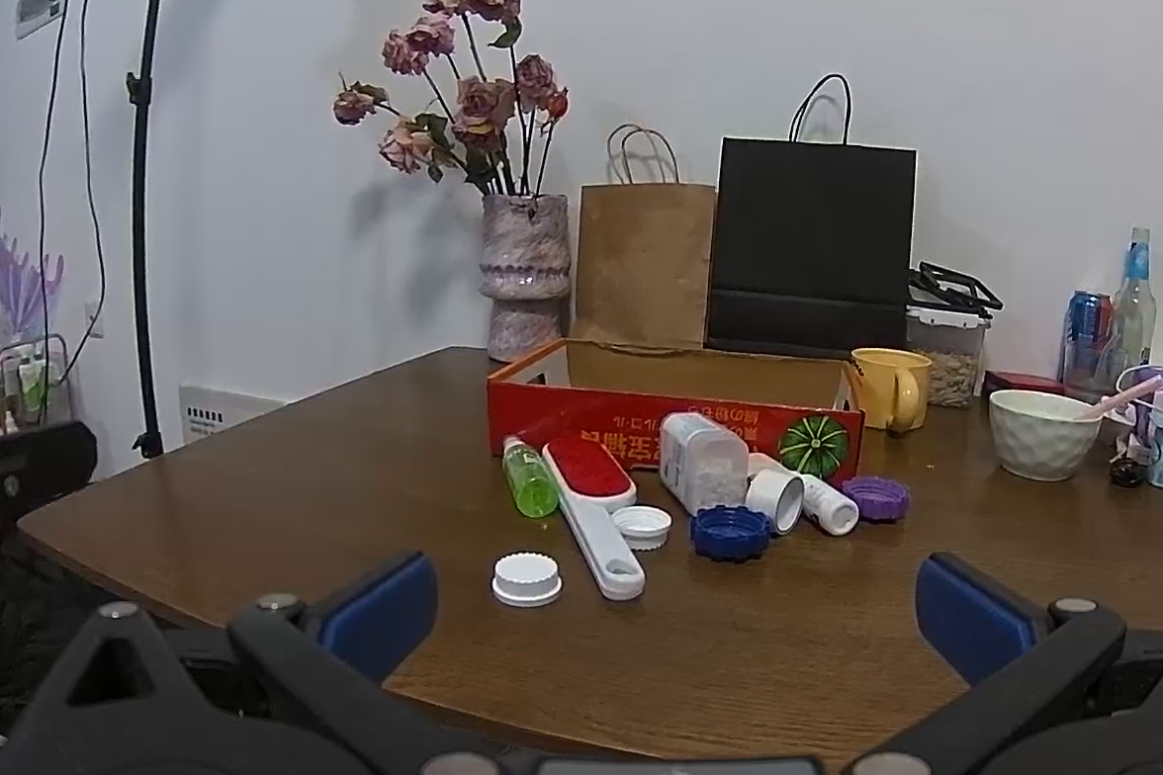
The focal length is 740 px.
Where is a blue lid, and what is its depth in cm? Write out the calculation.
Pixel: (730, 532)
Edge pixels: (689, 534), (771, 534)
Size in pixels = 771 − 689 = 82 px
Actual size ≈ 5.5 cm
Distance = focal length × actual size ÷ size in pixels = 740 × 5.5 ÷ 82 = 49.6 cm
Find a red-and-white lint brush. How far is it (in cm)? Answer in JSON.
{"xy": [594, 512], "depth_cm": 50.1}
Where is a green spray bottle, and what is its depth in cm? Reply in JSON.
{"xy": [530, 482], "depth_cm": 53.1}
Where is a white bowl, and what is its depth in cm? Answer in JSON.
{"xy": [1044, 433], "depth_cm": 63.2}
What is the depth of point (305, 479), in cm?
57.1
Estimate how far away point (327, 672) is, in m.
0.069
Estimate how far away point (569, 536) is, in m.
0.509
